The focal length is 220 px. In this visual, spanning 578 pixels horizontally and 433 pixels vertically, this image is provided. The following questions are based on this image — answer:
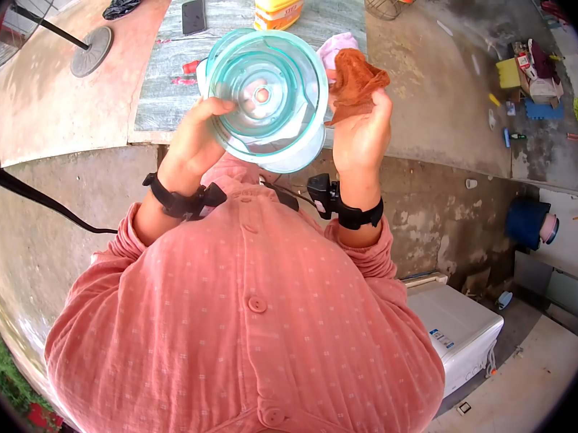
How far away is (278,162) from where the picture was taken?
231 mm

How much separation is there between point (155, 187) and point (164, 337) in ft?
0.62

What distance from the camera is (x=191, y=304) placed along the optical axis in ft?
0.50

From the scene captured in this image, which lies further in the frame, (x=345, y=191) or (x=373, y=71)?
(x=345, y=191)

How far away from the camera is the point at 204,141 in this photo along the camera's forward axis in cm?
23.5

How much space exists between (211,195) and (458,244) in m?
2.33

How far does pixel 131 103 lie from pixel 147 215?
1080 mm

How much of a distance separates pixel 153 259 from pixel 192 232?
47 mm

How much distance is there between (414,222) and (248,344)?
1.69 metres

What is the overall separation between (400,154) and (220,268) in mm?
1397

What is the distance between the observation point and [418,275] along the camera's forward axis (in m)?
1.62

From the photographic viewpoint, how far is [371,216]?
25.9 centimetres

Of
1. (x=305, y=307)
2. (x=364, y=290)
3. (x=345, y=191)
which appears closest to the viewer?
(x=305, y=307)

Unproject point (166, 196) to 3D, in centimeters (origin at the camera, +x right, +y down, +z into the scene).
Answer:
(-15.1, -2.2, 24.4)

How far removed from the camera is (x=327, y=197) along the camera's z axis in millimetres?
298

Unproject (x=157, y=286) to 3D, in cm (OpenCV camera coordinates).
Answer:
(-10.7, 5.9, 15.4)

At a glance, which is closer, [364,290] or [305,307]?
[305,307]

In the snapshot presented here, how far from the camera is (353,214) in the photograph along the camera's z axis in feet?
0.90

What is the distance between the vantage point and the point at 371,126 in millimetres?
195

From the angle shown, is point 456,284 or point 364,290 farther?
point 456,284

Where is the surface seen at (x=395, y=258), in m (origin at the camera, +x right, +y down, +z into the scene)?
(0.828, 0.336, 1.567)

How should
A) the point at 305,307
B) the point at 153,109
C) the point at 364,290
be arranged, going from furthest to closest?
the point at 153,109 > the point at 364,290 > the point at 305,307

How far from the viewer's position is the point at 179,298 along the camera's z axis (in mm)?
151
